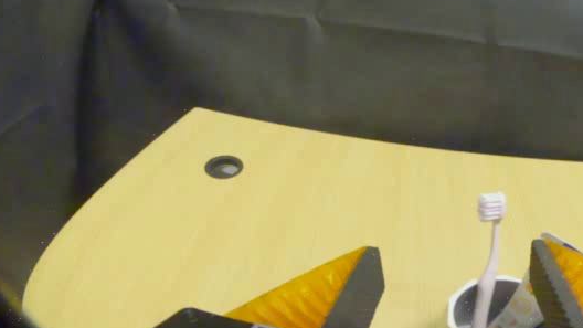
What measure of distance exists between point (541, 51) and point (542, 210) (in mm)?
316

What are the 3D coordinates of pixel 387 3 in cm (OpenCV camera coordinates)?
(14.6, -30.5, 52.3)

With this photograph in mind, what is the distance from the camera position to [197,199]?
19.69 inches

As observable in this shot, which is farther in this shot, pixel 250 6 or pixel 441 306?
pixel 250 6

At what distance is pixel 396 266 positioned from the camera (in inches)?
14.96

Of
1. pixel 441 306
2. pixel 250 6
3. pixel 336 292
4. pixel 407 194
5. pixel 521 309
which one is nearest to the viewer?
pixel 336 292

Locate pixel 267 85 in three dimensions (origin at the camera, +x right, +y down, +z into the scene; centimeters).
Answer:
(-5.3, -17.3, 70.5)

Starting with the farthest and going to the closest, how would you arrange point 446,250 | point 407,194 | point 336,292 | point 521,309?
1. point 407,194
2. point 446,250
3. point 521,309
4. point 336,292

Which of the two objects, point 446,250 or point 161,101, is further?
point 161,101

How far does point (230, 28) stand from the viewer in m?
0.667

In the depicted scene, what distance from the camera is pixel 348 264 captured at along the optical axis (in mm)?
141

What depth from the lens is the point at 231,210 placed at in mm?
480

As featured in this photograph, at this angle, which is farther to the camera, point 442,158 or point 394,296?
point 442,158

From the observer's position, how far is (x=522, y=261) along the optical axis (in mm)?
349

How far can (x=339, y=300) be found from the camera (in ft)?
0.375

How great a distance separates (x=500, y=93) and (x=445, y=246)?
34.7 cm

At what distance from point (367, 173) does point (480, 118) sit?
0.830 feet

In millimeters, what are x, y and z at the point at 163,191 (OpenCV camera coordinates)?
(-198, 55, 514)

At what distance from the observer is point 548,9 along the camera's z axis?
16.16 inches

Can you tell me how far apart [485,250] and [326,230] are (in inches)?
7.76

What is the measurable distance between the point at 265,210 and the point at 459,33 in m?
0.445

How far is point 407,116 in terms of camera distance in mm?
626

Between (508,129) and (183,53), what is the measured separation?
2.338 feet
